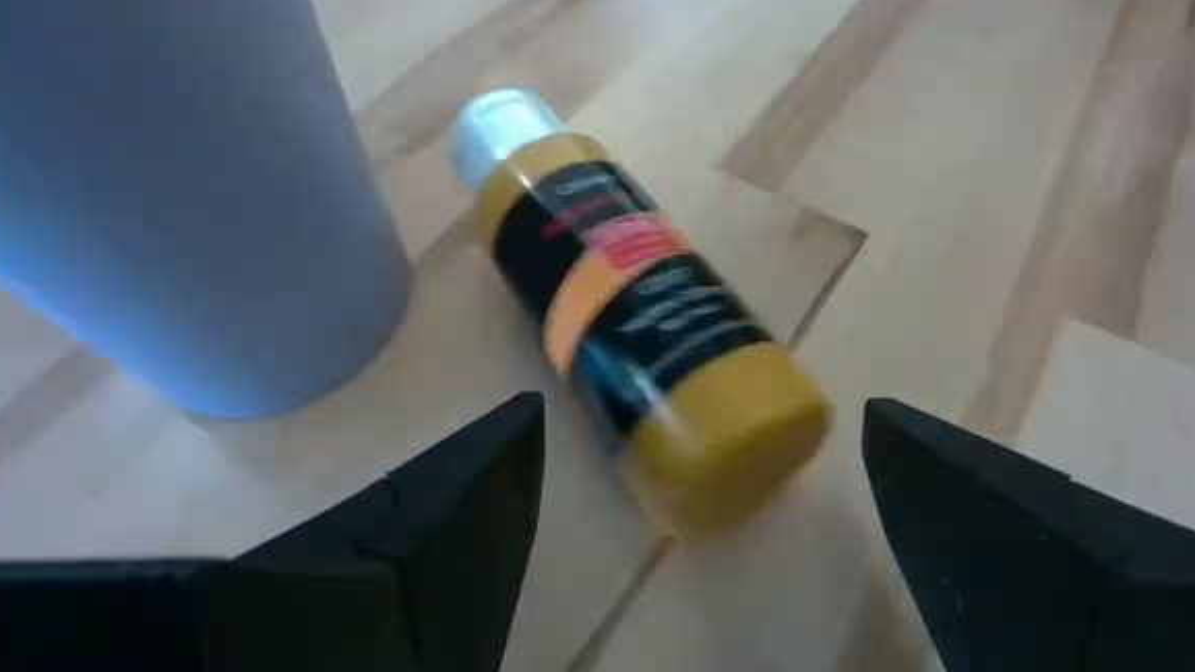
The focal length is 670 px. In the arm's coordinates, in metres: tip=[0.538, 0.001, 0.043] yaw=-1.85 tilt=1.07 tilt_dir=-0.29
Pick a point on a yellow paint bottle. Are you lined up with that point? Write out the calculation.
Yellow paint bottle: pixel (639, 331)
Spot straight below the gripper: (706, 422)
Error right in the picture ~ -0.011 m
Error up in the picture ~ 0.009 m
Picture right, in the arm's axes = (cos(yaw), sin(yaw)) = (cos(-1.85), sin(-1.85)) = (-0.276, -0.961)
Picture up, in the arm's axes = (-sin(yaw), cos(yaw)) = (0.961, -0.276)
Move = error right * picture right + error up * picture up = -0.011 * (-0.276, -0.961) + 0.009 * (0.961, -0.276) = (0.012, 0.008) m
Target = tip + move = (0.538, 0.001) + (0.012, 0.008) = (0.550, 0.009) m
Length of the move = sqrt(0.012**2 + 0.008**2) = 0.014 m
Lined up (within 0.02 m)? 0.014 < 0.02, so yes
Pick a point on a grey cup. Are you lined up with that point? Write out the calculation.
Grey cup: pixel (164, 156)
Spot straight below the gripper: (706, 422)
Error right in the picture ~ -0.073 m
Error up in the picture ~ 0.013 m
Picture right, in the arm's axes = (cos(yaw), sin(yaw)) = (cos(-1.85), sin(-1.85)) = (-0.276, -0.961)
Picture up, in the arm's axes = (-sin(yaw), cos(yaw)) = (0.961, -0.276)
Move = error right * picture right + error up * picture up = -0.073 * (-0.276, -0.961) + 0.013 * (0.961, -0.276) = (0.033, 0.067) m
Target = tip + move = (0.538, 0.001) + (0.033, 0.067) = (0.571, 0.068) m
Length of the move = sqrt(0.033**2 + 0.067**2) = 0.075 m
Lined up (within 0.02 m)? 0.075 >= 0.02, so no
